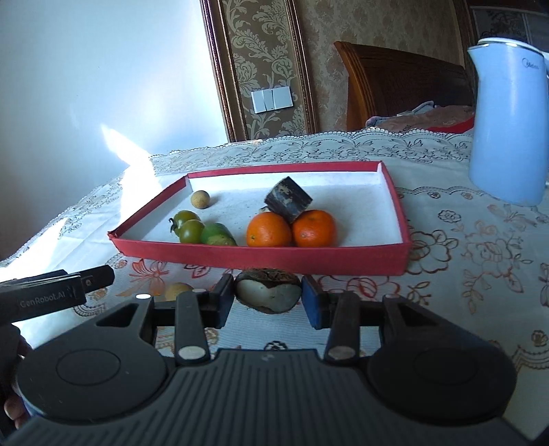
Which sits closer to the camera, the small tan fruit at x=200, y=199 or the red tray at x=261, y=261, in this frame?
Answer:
The red tray
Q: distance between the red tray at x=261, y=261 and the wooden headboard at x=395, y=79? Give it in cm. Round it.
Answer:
143 centimetres
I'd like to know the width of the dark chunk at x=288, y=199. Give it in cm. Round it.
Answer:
3 centimetres
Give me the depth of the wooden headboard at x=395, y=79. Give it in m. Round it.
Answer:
1.15 metres
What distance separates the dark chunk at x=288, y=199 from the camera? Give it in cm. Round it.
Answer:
23 centimetres
